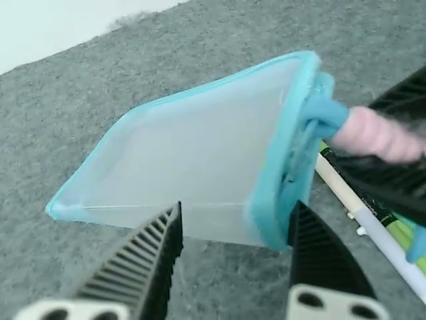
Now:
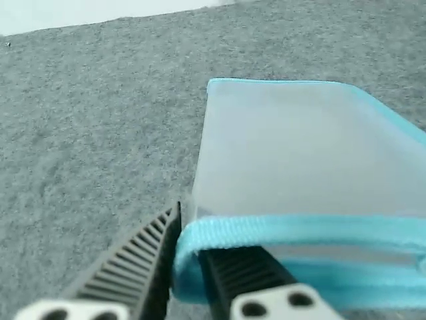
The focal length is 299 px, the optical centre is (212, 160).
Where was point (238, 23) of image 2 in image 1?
[129, 46]
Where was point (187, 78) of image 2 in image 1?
[94, 112]
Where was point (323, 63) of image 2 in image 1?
[209, 68]
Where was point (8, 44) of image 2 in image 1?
out of view
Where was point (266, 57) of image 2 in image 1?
[160, 74]
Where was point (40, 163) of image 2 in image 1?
out of view
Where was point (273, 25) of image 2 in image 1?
[161, 40]
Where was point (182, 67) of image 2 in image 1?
[86, 102]
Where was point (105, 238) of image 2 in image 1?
[53, 282]
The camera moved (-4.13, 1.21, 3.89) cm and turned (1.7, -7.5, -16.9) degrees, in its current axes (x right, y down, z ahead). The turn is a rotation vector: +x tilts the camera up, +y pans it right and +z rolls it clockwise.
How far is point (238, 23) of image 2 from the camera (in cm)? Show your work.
Same point in image 1: (129, 46)
Lens distortion: small
Corrected for the turn = (129, 46) rotated by (-1.7, 7.5, 16.9) degrees = (204, 45)
Disparity in x = 204 - 238 = -34 px
Pixels from centre = 204 - 212 = -8 px
Depth = (focal length * move right - pixels from centre * move ahead) / disparity = (299 * (-4.13) - (-8) * 3.89) / (-34) = (-1234.87 - (-31.12)) / (-34) = -1203.75 / (-34) = 35.4 cm
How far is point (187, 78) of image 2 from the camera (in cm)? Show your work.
Same point in image 1: (94, 112)
Lens distortion: small
Corrected for the turn = (94, 112) rotated by (-1.7, 7.5, 16.9) degrees = (154, 97)
Disparity in x = 154 - 187 = -33 px
Pixels from centre = 154 - 212 = -58 px
Depth = (focal length * move right - pixels from centre * move ahead) / disparity = (299 * (-4.13) - (-58) * 3.89) / (-33) = (-1234.87 - (-225.62)) / (-33) = -1009.25 / (-33) = 30.6 cm
